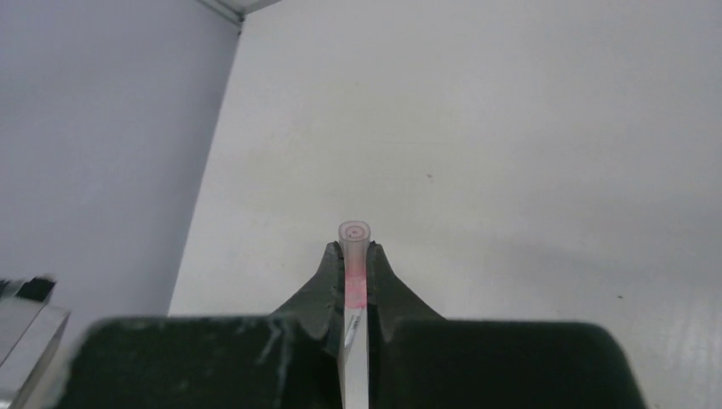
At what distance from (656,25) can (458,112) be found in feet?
0.53

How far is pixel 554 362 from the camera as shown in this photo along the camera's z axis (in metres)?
0.03

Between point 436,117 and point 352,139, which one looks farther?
point 352,139

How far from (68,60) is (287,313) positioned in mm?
725

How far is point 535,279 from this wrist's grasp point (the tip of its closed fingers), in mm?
206

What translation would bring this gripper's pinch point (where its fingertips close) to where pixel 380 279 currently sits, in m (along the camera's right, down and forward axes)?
(0.006, 0.002, -0.047)

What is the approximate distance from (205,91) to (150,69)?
112mm

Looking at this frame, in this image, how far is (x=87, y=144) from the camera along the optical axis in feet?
2.03

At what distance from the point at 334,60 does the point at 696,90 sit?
0.40 metres

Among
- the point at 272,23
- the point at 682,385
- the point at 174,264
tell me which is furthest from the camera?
the point at 174,264

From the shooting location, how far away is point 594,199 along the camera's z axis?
27.9 cm

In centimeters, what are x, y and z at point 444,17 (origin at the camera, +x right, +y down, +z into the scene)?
(9.1, -21.2, 40.7)

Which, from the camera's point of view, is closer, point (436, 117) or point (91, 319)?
point (436, 117)

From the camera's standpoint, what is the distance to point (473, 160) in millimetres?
349

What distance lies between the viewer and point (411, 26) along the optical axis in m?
0.43

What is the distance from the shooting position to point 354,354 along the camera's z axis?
12.3cm

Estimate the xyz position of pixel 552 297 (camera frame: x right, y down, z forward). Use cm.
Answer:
(14.8, 7.0, 28.4)

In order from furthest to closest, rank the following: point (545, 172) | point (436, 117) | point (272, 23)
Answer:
point (272, 23) > point (436, 117) > point (545, 172)

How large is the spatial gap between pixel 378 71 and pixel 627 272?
33.6cm

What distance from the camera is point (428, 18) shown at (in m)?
0.42

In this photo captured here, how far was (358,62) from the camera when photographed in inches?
18.95

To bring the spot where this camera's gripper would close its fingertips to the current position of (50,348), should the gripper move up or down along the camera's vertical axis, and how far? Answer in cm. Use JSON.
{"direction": "down", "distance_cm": 4.0}

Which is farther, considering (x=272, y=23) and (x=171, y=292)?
(x=171, y=292)

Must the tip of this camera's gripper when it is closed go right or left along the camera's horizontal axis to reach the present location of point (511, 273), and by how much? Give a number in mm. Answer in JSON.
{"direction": "right", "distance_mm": 126}

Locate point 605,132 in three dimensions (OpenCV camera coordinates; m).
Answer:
(0.190, -0.059, 0.283)

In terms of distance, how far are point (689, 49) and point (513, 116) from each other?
0.12 meters

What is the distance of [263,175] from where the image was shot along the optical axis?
0.56m
